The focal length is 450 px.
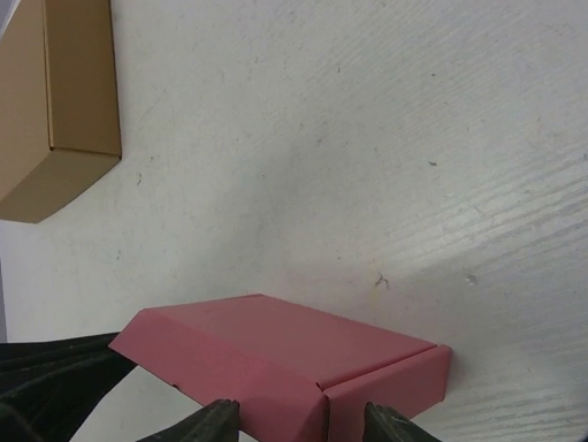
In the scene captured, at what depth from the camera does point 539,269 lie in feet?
0.548

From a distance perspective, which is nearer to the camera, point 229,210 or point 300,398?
point 300,398

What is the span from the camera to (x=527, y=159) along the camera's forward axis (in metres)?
0.171

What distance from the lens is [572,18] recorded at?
0.529ft

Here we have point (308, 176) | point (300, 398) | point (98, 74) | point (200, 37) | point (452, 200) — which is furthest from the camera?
point (98, 74)

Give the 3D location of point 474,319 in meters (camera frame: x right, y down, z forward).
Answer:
(0.075, 0.041, 0.184)

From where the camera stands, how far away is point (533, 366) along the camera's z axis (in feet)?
0.549

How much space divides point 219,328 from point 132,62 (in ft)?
1.007

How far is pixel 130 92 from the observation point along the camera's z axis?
16.19 inches

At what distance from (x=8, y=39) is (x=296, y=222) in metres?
0.415

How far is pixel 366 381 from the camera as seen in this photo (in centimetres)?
14.6

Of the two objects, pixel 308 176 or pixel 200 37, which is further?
pixel 200 37

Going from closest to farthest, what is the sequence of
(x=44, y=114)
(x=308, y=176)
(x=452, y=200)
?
(x=452, y=200) → (x=308, y=176) → (x=44, y=114)

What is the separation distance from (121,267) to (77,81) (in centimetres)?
17.0

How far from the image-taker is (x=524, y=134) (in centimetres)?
17.2

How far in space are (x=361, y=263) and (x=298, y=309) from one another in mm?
45

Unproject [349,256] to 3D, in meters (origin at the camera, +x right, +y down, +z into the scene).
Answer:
(0.028, 0.018, 0.232)

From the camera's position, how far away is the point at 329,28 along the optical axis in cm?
24.4

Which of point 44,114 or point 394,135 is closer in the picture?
point 394,135

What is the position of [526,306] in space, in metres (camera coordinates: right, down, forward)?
(0.089, 0.033, 0.170)

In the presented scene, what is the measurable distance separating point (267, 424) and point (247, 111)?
0.671 ft

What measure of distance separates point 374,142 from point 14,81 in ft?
1.341

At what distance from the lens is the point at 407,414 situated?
167mm
